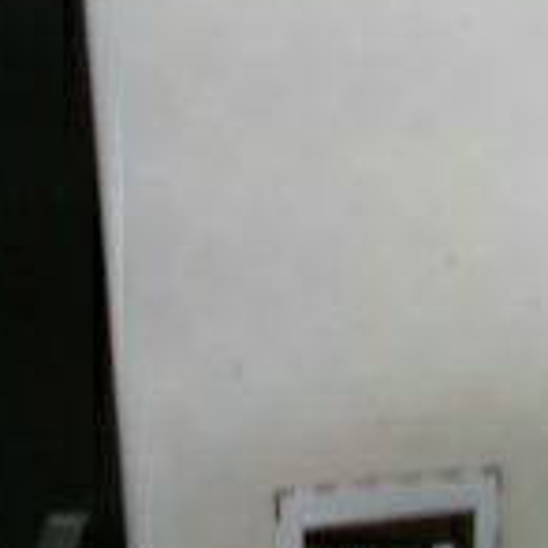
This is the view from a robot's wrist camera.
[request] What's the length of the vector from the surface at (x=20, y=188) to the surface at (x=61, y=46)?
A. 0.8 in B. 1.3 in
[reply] B
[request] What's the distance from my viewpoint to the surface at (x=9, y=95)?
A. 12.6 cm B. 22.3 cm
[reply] B
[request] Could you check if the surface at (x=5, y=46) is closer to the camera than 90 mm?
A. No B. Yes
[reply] A
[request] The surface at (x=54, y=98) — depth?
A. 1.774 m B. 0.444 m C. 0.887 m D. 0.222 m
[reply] D
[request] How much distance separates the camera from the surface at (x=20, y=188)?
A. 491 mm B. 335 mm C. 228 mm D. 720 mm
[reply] C
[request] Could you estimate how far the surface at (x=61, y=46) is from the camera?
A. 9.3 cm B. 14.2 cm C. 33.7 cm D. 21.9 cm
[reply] D
